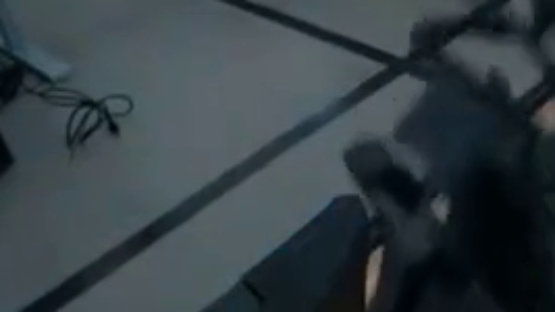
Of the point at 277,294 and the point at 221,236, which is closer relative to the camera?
the point at 277,294

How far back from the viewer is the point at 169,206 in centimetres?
190.9

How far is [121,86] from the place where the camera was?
8.068ft

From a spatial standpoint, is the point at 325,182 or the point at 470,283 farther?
the point at 325,182

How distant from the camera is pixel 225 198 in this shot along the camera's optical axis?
188.8cm

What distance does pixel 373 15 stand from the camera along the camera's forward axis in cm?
258.7

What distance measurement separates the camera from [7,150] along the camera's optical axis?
2.143 metres

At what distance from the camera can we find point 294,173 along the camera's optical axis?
6.303ft

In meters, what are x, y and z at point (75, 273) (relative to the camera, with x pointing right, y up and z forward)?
(-0.480, -0.284, 1.778)

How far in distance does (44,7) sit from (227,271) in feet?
6.262

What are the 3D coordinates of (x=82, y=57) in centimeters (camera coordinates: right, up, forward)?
(-71.7, 37.6, 267.2)

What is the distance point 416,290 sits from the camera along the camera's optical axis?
0.829ft

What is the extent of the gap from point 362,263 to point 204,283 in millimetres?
1608

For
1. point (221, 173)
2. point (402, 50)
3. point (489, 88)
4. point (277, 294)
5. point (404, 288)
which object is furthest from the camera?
point (402, 50)

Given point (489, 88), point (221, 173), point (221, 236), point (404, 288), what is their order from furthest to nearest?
point (221, 173)
point (221, 236)
point (404, 288)
point (489, 88)

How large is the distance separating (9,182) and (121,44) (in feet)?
2.570

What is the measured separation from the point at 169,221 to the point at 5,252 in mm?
419

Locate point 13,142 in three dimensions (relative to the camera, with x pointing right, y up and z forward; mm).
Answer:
(-814, 48, 2295)

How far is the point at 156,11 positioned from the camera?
9.502 feet

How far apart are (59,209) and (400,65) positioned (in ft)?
3.735

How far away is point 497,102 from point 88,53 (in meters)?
2.618

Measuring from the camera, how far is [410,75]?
2.213 metres

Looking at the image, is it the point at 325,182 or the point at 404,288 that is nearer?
the point at 404,288
